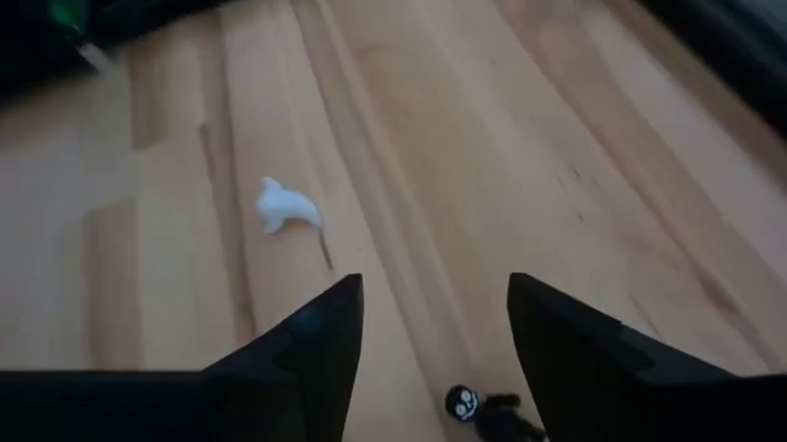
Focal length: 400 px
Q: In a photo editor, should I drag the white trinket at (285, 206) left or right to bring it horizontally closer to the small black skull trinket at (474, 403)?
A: Right
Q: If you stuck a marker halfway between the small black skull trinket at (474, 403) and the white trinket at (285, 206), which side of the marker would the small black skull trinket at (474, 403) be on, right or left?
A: Right
